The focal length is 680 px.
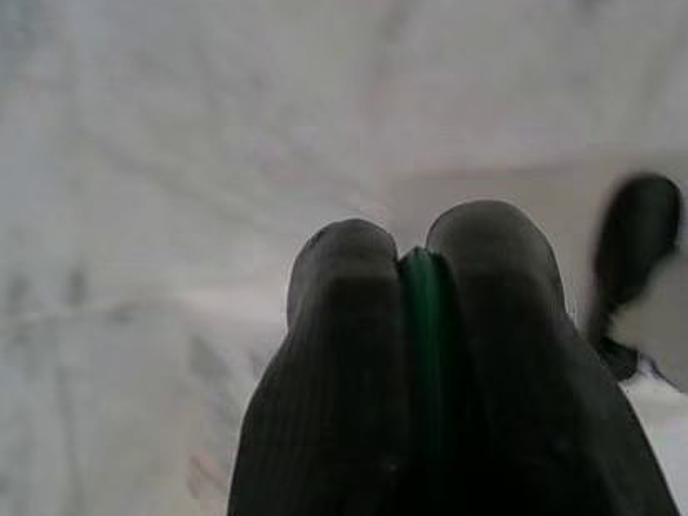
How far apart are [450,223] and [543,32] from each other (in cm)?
56.7

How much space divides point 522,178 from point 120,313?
1.399 ft

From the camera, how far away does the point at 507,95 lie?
1.971 ft

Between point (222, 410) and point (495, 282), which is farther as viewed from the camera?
point (222, 410)

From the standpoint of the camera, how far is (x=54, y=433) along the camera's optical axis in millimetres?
761

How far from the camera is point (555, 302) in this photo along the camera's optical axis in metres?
0.073

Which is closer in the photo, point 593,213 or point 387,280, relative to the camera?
point 387,280

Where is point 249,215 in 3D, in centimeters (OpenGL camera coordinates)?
(-9.1, 4.2, -65.6)

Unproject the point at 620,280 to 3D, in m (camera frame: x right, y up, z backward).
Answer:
(0.237, -0.019, -0.572)

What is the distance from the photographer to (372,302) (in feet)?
0.227

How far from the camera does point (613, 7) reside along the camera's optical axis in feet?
1.876

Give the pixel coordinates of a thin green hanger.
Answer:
(425, 358)

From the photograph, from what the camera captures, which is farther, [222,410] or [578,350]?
[222,410]

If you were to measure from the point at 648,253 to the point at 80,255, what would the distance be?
1.847 feet

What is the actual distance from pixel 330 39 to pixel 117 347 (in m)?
0.380

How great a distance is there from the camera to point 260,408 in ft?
0.218

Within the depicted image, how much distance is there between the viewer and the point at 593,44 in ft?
1.904

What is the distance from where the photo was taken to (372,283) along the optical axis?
7.1 cm
